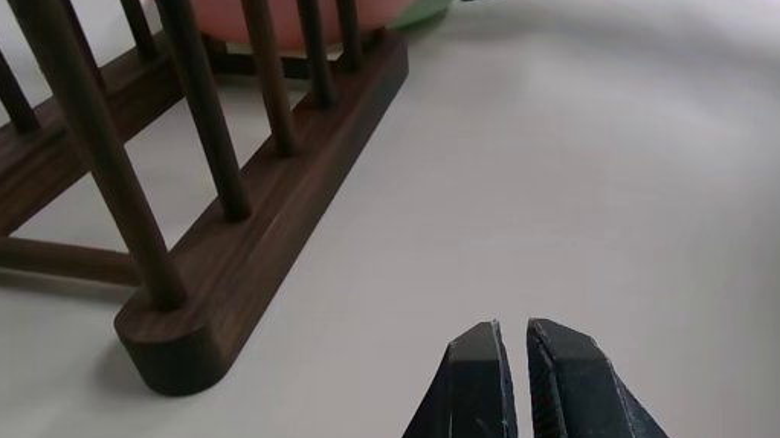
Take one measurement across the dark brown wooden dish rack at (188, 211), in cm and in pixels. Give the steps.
Real size: about 9.5 cm
Edge pixels: (188, 0), (188, 392)
Size in the image = 392 - 0 = 392 px
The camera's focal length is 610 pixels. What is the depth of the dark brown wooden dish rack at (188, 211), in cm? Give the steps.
Distance from the camera = focal length * real size / size in the image = 610 * 9.5 / 392 = 14.8 cm
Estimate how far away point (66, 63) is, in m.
0.11
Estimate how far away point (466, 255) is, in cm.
19.3
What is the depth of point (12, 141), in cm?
21.2
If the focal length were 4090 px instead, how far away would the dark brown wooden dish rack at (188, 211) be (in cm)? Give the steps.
Distance from the camera = focal length * real size / size in the image = 4090 * 9.5 / 392 = 99.1 cm
